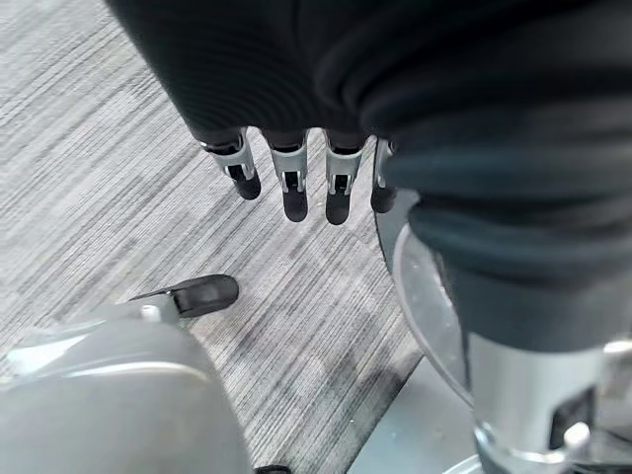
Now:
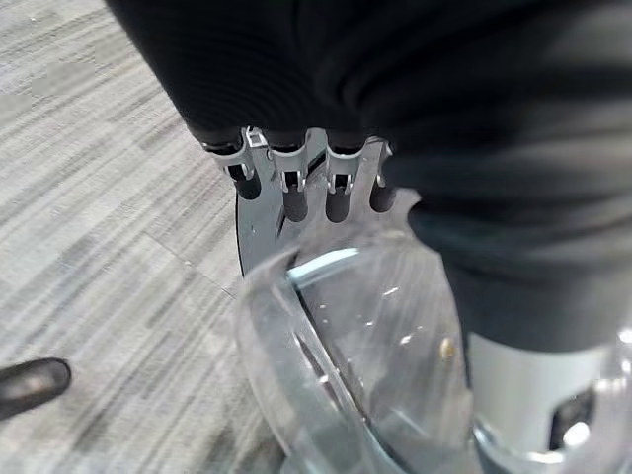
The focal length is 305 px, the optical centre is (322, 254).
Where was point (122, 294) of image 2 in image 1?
[272, 229]
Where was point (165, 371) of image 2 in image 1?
[304, 296]
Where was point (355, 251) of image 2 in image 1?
hidden
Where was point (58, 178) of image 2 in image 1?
hidden
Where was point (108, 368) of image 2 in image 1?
[262, 288]
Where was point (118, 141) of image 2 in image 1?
hidden
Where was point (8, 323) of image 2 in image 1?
[195, 245]
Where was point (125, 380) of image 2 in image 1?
[275, 299]
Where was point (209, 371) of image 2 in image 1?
[338, 302]
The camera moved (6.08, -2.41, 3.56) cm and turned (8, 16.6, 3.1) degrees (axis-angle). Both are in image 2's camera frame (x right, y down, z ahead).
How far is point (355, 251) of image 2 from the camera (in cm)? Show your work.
Same point in image 1: hidden, so can't triangulate
Depth by eye: about 29.6 cm
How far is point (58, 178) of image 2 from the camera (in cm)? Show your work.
Same point in image 1: hidden, so can't triangulate
Depth by eye: about 47.9 cm
